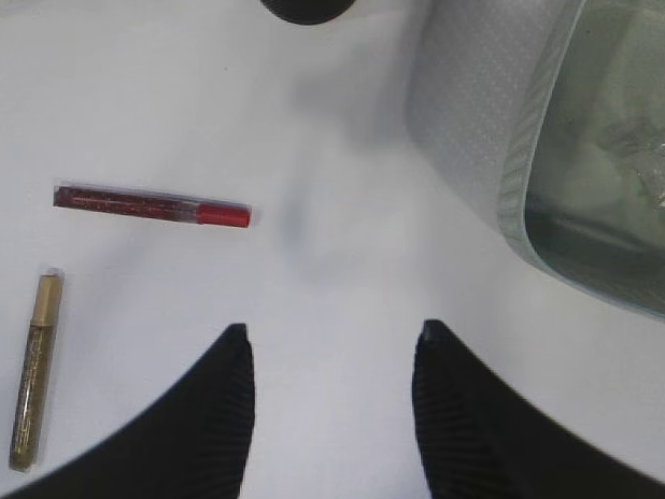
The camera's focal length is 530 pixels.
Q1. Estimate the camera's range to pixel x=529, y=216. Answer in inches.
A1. Approximately 13.5 in.

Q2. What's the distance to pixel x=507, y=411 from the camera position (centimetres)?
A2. Approximately 8.2 cm.

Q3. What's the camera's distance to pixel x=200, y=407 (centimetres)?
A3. Looks like 8.4 cm.

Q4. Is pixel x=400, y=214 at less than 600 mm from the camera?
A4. yes

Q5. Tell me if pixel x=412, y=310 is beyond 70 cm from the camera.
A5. no

